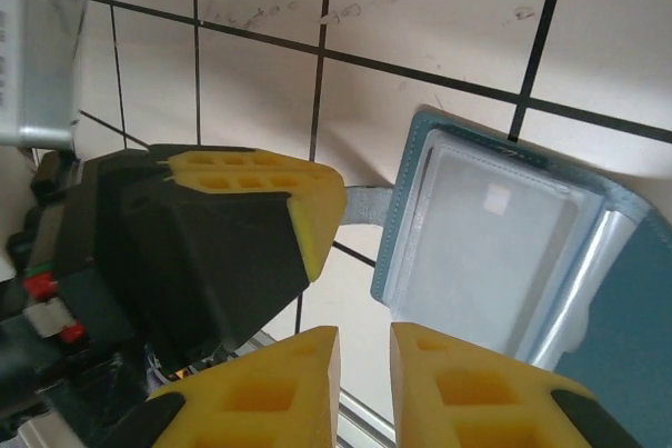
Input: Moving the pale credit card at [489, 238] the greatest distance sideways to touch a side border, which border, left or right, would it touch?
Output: left
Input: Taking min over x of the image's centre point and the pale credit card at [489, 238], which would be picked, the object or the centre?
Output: the centre
